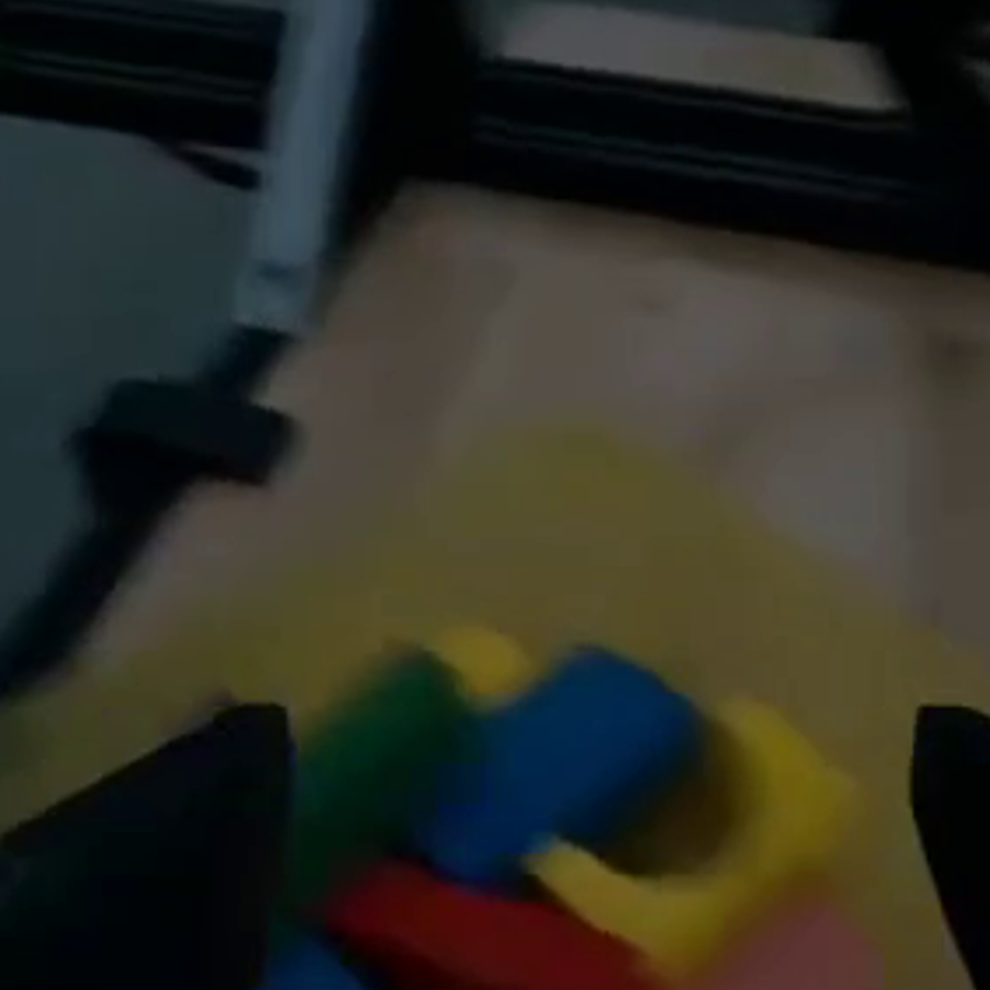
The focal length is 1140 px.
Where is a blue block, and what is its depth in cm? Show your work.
Pixel: (589, 739)
Edges: (498, 716), (603, 833)
Span in the image = √((603 - 498)² + (833 - 716)²) = 157 px
Actual span ≈ 3.1 cm
Depth = focal length · actual span / span in the image = 1140 · 3.1 / 157 = 22.5 cm
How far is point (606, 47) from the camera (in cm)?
49.5
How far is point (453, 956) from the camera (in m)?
0.188
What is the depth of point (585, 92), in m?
0.441
